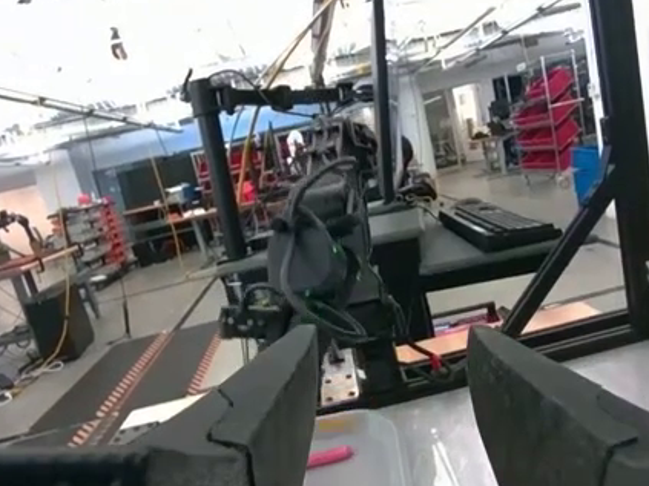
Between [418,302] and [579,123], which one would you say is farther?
[579,123]

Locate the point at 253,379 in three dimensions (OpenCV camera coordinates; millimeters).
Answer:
(-11, 21, 78)

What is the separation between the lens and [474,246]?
3.437 ft

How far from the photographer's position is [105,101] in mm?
4957

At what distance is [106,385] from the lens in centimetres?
324.9

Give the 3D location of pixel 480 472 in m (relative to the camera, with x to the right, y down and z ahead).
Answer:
(0.153, 0.224, 0.468)

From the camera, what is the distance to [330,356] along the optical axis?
0.75m

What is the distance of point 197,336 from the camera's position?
12.370 feet

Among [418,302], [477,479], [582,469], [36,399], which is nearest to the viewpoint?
[582,469]

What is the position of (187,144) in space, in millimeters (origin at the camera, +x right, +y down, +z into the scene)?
(-1396, -1007, 5212)

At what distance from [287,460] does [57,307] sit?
4.45m

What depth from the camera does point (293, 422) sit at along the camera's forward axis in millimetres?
77

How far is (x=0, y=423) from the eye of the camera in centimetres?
304.8

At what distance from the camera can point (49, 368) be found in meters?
3.84

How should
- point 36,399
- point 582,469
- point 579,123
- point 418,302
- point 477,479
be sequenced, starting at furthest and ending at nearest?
point 579,123
point 36,399
point 418,302
point 477,479
point 582,469

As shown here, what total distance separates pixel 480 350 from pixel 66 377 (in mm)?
4038

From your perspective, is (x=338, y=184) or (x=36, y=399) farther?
(x=36, y=399)

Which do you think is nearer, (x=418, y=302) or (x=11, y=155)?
(x=418, y=302)

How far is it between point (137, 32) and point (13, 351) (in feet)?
9.65

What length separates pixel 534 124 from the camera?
4.76m

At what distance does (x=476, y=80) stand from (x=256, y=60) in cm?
211.2

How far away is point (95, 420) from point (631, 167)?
2943 mm

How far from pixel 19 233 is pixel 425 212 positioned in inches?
178.01
